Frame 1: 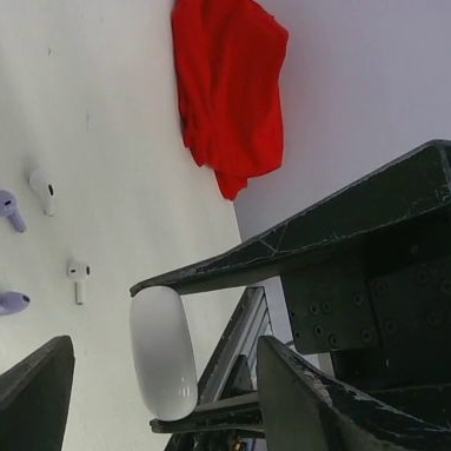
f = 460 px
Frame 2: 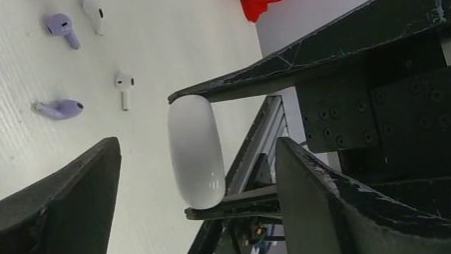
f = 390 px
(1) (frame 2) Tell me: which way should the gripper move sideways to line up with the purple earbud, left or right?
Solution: left
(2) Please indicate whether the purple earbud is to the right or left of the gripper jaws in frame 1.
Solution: left
